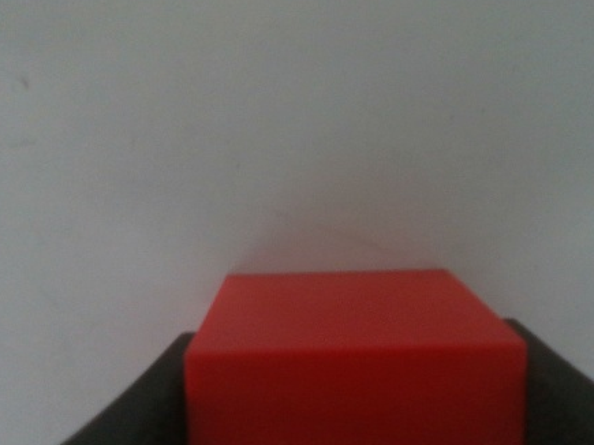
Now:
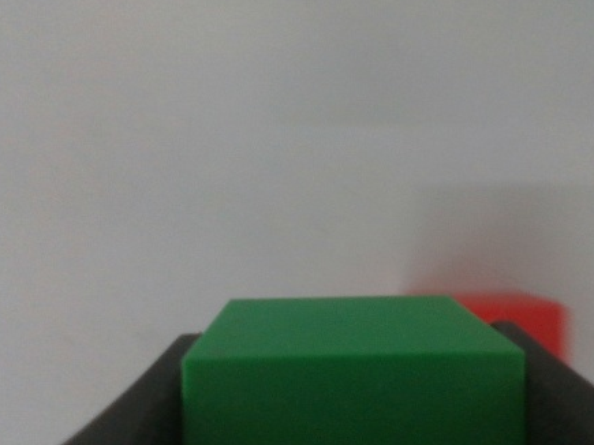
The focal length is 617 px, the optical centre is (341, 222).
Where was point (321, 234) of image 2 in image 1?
out of view
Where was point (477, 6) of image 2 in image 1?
out of view
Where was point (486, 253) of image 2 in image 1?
[293, 181]
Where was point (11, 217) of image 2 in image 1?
out of view
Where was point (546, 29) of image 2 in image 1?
out of view
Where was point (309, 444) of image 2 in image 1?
moved
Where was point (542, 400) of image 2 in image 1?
on the gripper
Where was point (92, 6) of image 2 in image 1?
out of view
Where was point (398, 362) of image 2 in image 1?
moved
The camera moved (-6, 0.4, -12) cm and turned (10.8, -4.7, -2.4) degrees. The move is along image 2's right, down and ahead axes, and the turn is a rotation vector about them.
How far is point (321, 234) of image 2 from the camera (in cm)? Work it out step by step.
Match in image 1: out of view, so can't triangulate
Depth ≈ 25.7 cm
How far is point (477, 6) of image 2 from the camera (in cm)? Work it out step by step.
Match in image 1: out of view, so can't triangulate
Depth ≈ 26.1 cm
